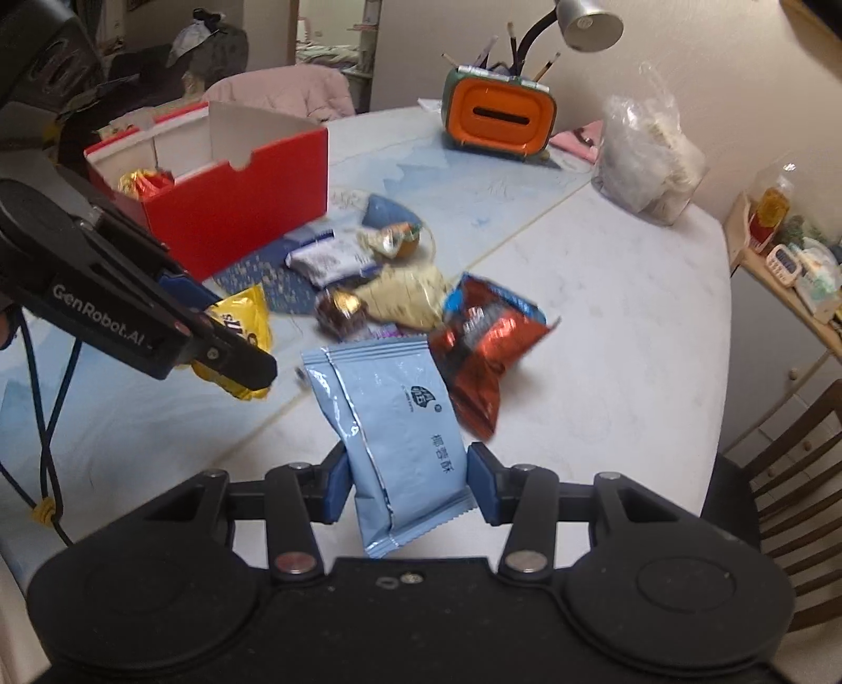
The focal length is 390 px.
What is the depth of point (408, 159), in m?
0.563
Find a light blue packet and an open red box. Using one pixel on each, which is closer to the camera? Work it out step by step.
Light blue packet: at (392, 426), depth: about 13.7 cm
Open red box: at (237, 184), depth: about 30.3 cm
Depths: 13.7 < 30.3
Closer to the camera: light blue packet
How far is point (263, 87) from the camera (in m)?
0.941
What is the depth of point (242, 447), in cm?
23.7
